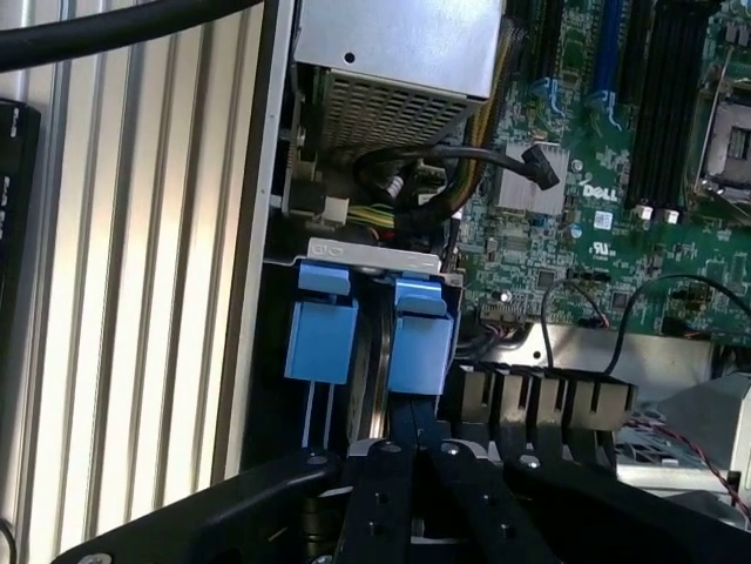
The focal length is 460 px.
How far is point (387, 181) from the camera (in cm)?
29.2
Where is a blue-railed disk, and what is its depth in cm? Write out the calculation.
Pixel: (421, 341)
Endpoints: (418, 394), (426, 278)
Apparent size = sqrt((426 - 418)^2 + (394 - 278)^2) = 116 px
True size ≈ 4.0 cm
Distance = focal length * true size / apparent size = 460 * 4.0 / 116 = 15.9 cm
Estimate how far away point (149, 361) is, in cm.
30.3
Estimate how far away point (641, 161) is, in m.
0.32
